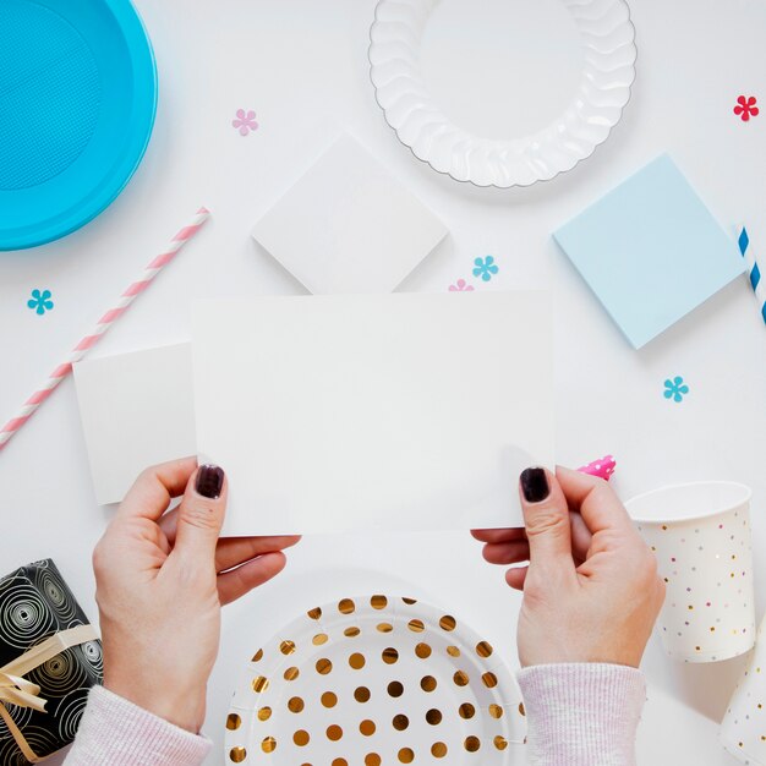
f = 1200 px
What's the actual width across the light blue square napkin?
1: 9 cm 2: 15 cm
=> 1
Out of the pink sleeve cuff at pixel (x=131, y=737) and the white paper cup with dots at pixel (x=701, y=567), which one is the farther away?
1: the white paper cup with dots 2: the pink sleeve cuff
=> 1
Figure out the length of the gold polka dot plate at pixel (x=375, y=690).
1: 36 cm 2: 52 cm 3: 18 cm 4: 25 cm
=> 3
